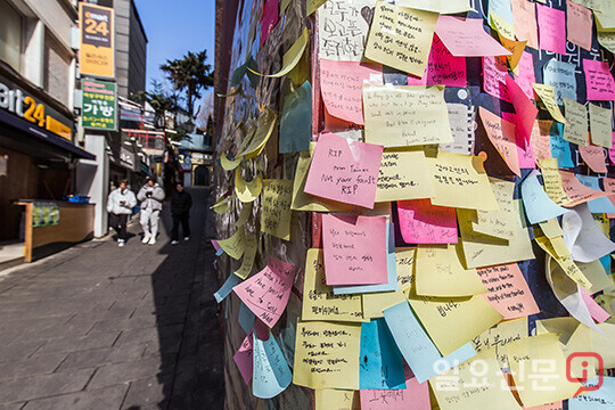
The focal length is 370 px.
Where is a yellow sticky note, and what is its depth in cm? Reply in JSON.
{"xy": [453, 319], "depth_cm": 43.1}
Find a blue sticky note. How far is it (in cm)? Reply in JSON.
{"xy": [420, 344], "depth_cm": 40.9}
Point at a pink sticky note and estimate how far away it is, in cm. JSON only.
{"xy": [344, 171], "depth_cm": 39.6}
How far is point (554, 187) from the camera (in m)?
0.514
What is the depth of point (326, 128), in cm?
40.3
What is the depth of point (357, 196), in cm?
39.7
